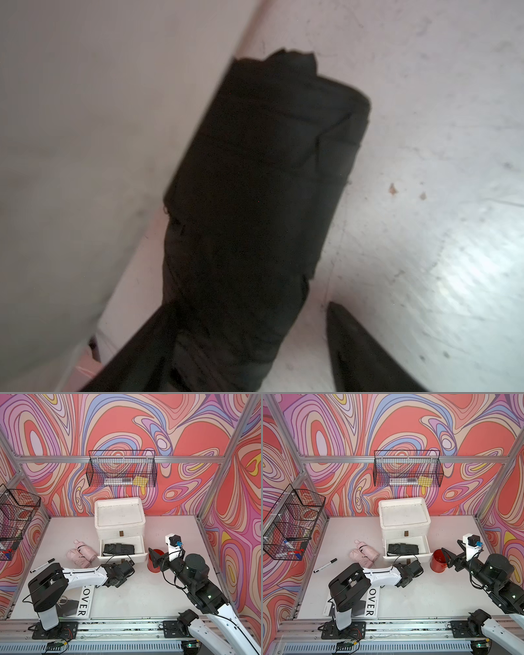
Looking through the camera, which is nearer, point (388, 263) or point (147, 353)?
point (147, 353)

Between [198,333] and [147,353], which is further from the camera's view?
[198,333]

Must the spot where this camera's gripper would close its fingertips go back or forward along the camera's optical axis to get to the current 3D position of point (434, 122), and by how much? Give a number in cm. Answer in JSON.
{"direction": "back", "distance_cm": 1.7}

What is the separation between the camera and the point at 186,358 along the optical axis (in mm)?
99

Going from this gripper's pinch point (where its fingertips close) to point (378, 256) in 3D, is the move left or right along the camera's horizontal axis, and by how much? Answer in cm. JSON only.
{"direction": "right", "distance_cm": 5.2}

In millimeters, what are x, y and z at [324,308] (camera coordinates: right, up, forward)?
(28, -48, 102)

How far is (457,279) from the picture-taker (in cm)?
8.2

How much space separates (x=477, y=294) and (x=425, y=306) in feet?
0.053

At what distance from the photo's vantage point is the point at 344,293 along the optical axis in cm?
9.8

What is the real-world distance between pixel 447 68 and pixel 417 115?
15 millimetres

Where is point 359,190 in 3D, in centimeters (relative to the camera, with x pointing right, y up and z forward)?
(3.9, 0.2, 9.1)

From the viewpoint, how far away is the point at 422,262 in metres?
0.085

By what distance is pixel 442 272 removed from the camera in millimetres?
83

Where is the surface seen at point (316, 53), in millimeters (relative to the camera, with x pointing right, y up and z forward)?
(22, 55, 91)

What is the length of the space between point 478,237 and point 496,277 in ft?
0.044

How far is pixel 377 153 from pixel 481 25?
45 millimetres

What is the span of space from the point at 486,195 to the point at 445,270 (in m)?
0.027

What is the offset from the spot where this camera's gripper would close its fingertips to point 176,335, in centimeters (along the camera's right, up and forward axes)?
(-3.3, -1.0, 0.1)

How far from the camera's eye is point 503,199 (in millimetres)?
75

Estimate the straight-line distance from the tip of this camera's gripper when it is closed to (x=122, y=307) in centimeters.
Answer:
12.8

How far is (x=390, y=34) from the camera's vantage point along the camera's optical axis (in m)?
0.081

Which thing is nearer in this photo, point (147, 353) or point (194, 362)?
point (147, 353)

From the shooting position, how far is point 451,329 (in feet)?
0.276

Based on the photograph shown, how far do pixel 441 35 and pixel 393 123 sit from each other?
0.093ft

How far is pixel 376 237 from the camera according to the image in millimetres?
90
